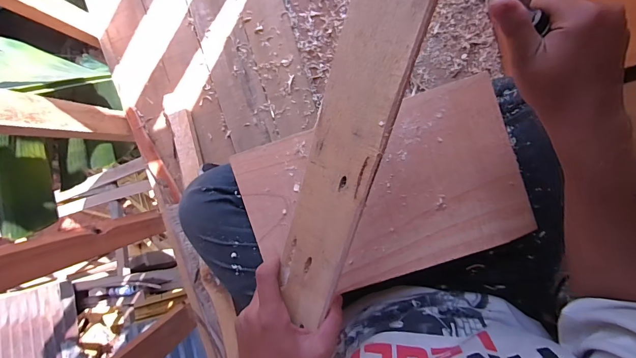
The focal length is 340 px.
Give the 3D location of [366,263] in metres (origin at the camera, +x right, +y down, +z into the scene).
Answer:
(0.059, 0.103, 0.415)

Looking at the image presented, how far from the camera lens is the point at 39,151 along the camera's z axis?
785 millimetres

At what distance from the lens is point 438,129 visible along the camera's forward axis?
410 mm

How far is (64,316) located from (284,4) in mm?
1924

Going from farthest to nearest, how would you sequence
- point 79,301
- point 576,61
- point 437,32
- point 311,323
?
point 79,301, point 437,32, point 311,323, point 576,61

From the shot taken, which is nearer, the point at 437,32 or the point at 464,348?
the point at 464,348

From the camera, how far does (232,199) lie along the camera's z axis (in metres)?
0.447

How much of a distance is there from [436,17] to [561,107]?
40.8cm

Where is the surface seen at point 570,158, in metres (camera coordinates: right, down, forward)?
(0.207, -0.016, 0.280)

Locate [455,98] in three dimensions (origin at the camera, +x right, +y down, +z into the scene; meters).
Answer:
(0.165, -0.097, 0.409)

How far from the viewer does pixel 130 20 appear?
26.21 inches

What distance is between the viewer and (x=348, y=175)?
0.281 metres

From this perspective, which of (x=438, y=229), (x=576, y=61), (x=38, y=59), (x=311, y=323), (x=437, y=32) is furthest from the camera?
(x=38, y=59)

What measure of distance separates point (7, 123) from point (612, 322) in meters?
0.692

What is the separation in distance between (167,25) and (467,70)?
565mm

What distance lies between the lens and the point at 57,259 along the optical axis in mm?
467

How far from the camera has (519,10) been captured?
242mm

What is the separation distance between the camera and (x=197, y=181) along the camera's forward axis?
0.469m

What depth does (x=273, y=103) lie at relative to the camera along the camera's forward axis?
657 mm

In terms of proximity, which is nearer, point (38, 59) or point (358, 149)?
point (358, 149)

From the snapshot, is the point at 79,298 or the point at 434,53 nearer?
the point at 434,53

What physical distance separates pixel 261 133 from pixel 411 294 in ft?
1.293

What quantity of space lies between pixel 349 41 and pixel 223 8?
48.7 centimetres
